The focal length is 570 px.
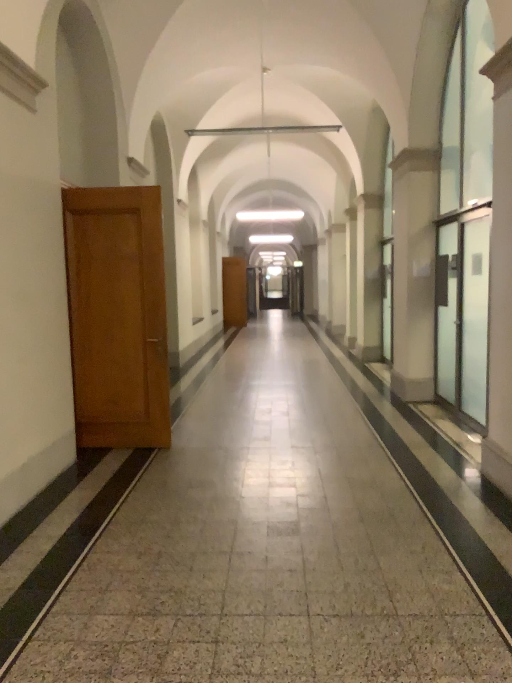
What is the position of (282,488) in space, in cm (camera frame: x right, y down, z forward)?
(18, 107, 413)

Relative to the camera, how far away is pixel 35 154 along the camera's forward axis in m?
4.14

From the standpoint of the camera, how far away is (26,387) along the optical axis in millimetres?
3996

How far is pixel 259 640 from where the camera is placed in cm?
244

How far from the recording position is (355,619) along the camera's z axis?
257cm

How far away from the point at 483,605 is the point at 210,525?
160 centimetres

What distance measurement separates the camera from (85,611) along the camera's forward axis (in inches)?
105

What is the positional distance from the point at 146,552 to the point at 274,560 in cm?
73

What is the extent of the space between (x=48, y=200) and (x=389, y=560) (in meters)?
3.53

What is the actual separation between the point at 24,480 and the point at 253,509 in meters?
1.58

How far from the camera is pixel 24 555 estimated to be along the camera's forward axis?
3209mm

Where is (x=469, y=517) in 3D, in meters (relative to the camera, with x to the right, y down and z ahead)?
(1.32, 1.11, 3.57)

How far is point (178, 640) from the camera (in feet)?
8.02

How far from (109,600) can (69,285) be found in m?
2.82

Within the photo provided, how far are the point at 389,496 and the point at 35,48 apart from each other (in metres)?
4.03

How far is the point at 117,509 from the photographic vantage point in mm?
3822

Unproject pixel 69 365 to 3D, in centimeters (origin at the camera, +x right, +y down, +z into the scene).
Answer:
(-159, 22, 484)

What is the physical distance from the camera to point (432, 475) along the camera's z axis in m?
4.38
